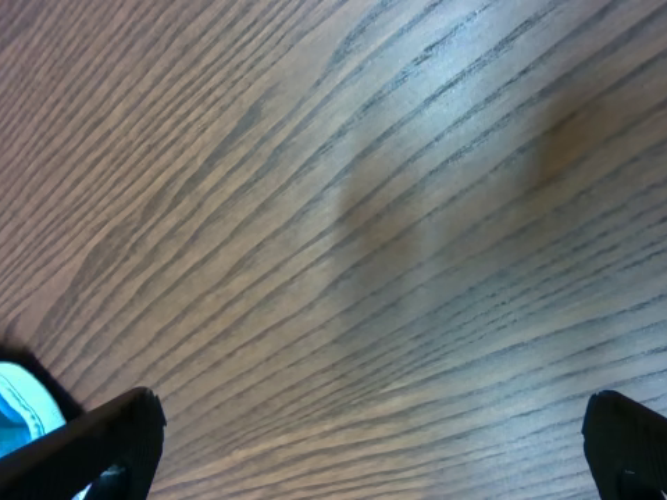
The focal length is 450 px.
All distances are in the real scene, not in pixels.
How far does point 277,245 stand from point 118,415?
0.339 ft

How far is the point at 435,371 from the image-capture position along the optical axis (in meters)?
0.174

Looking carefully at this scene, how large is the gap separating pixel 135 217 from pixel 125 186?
0.044 feet

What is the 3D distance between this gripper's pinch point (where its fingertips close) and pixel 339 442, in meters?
0.121

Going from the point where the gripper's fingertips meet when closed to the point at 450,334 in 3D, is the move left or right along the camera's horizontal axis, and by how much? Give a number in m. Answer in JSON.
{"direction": "right", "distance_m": 0.036}

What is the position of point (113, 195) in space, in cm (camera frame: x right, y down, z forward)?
(-9.4, -2.4, 20.2)

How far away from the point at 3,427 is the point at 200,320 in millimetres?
141

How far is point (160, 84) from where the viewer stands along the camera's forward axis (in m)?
0.175

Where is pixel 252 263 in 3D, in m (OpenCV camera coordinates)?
(-0.033, 0.005, 0.188)

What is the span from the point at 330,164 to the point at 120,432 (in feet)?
0.349

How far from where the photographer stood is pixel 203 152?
179 mm

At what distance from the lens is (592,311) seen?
0.144 meters

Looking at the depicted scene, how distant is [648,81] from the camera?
11.8cm

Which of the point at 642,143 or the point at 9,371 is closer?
the point at 642,143

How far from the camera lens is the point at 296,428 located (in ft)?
0.692

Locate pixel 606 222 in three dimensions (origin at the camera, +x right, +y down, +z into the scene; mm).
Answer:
(86, -8, 134)

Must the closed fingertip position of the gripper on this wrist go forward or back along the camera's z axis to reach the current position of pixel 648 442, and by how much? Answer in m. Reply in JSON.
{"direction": "back", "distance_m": 0.025}

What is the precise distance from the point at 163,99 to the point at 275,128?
0.158 ft

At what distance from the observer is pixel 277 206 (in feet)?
0.573

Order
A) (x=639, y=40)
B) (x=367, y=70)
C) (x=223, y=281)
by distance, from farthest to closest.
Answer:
(x=223, y=281) > (x=367, y=70) > (x=639, y=40)

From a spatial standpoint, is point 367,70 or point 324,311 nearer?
point 367,70

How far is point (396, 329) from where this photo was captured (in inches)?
6.85

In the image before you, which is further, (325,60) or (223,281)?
(223,281)

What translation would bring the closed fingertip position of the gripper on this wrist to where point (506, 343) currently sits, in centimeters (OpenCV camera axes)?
(5.5, 0.0, 6.5)

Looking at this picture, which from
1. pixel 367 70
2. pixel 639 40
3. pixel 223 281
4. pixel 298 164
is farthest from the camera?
pixel 223 281

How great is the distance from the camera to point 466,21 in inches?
5.12

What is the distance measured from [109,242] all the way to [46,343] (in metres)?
0.086
